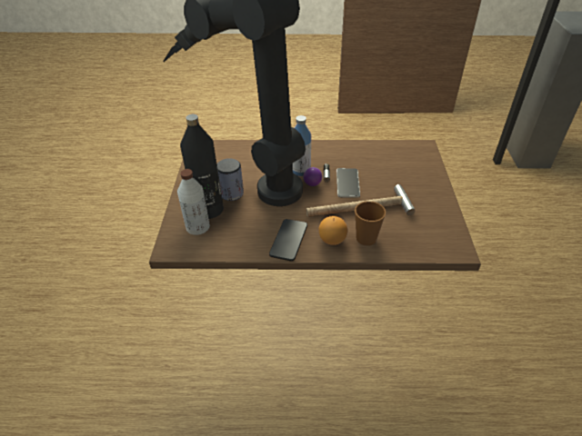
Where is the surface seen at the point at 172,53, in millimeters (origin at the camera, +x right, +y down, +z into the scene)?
(-351, -488, 1360)

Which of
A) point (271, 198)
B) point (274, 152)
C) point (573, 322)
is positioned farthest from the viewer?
point (573, 322)

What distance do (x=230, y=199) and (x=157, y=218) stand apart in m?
1.26

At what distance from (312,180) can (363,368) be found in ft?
2.88

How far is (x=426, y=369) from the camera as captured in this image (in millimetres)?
1843

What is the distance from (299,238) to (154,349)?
40.27 inches

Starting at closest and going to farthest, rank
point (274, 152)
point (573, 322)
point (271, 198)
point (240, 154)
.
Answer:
point (274, 152) < point (271, 198) < point (240, 154) < point (573, 322)

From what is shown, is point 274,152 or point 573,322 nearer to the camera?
point 274,152

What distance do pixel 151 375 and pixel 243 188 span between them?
94.1 cm

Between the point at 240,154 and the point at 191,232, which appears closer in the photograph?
the point at 191,232

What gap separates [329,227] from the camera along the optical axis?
120.8 centimetres

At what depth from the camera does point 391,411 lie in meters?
1.72

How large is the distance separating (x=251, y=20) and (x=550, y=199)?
2.22 meters

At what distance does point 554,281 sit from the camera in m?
2.16

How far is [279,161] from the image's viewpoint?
1.25 meters

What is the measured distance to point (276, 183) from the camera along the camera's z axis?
53.00 inches

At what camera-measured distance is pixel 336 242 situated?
1.22 m

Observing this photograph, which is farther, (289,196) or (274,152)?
(289,196)

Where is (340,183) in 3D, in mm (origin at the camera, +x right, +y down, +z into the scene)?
(155, -109, 1437)

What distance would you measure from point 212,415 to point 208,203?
0.89 meters

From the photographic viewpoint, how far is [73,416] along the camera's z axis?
5.659 feet

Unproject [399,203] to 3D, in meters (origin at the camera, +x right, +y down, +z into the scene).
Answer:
(0.321, -0.042, 1.358)

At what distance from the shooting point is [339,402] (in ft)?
5.73
